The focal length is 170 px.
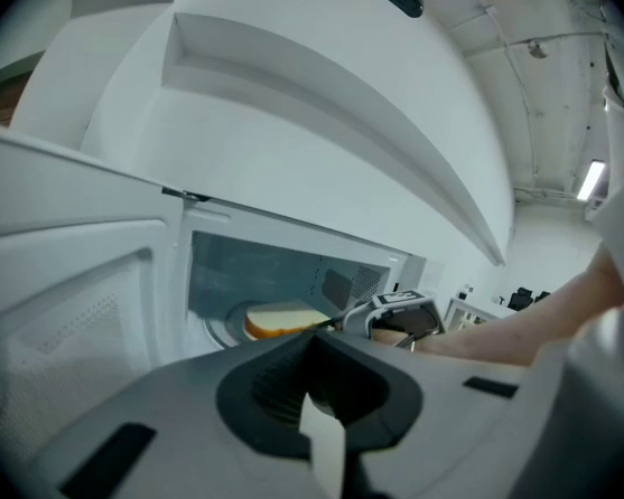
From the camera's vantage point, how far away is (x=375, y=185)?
2.100 ft

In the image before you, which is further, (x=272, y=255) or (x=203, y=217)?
(x=272, y=255)

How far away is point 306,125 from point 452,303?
184.2 centimetres

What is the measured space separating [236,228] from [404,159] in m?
0.851

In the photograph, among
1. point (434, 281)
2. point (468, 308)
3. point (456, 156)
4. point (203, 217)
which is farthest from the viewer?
point (468, 308)

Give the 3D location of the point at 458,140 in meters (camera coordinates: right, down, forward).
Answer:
(0.766, -0.577, 0.618)

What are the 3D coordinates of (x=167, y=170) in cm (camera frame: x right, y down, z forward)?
(-38.7, -21.0, 34.9)

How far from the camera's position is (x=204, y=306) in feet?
0.958

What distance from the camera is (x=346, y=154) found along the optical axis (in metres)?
0.560

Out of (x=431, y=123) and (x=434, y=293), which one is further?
(x=431, y=123)

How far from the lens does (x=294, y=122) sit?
18.20 inches

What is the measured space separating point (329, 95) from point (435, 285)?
2.150ft

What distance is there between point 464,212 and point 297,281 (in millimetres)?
1468

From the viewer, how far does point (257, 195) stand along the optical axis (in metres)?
0.466

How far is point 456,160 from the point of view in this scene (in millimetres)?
629

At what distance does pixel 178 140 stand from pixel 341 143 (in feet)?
1.686

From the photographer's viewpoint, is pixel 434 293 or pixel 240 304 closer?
pixel 434 293

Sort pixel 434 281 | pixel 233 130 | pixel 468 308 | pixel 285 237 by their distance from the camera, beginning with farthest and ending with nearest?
1. pixel 468 308
2. pixel 233 130
3. pixel 434 281
4. pixel 285 237

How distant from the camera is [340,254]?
20.9cm

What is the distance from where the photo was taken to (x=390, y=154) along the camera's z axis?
2.120ft

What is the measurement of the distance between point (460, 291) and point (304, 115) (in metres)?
1.993

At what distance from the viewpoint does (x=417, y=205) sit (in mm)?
782

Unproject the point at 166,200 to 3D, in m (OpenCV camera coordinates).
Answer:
(-0.096, -0.032, 0.089)
